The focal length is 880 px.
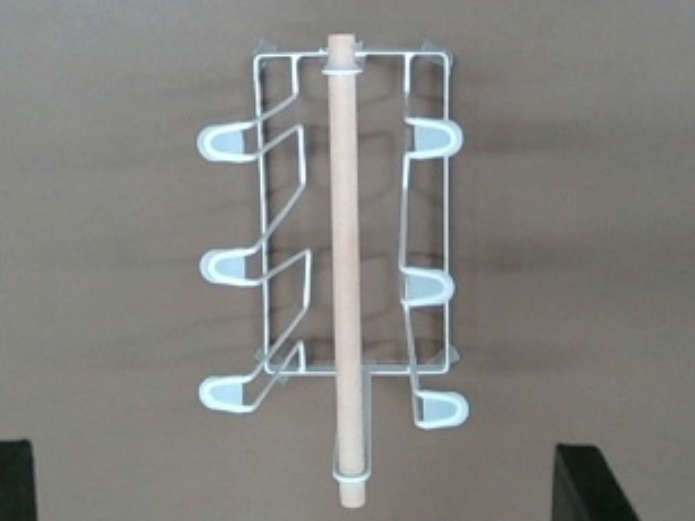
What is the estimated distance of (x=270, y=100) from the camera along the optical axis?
0.60 metres

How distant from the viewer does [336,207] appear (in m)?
0.44

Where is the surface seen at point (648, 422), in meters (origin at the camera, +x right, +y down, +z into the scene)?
(0.219, 0.117, 0.653)

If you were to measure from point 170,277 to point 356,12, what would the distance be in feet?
0.76

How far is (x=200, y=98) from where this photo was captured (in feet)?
1.98

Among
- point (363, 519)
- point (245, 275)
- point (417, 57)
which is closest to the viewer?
point (245, 275)

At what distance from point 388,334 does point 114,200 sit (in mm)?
218

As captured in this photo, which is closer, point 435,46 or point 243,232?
point 435,46

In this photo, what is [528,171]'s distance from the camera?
1.995ft

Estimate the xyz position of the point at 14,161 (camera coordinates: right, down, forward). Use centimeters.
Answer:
(-23.7, -7.1, 62.1)

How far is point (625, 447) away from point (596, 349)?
0.08 metres

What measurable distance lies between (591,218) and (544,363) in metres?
0.11

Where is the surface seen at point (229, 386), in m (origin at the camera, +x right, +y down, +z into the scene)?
(-0.064, 0.068, 0.490)

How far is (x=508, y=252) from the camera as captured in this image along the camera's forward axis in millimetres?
624

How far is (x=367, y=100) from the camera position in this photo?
599 mm

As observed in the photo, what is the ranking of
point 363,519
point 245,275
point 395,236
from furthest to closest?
point 363,519
point 395,236
point 245,275

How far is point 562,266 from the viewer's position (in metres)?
0.62

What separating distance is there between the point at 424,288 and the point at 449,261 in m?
0.16

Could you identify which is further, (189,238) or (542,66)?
(189,238)

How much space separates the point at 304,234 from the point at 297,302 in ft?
0.17

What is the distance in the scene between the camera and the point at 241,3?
58.6 centimetres

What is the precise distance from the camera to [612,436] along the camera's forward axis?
0.66 meters

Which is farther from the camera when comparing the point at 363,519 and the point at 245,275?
the point at 363,519
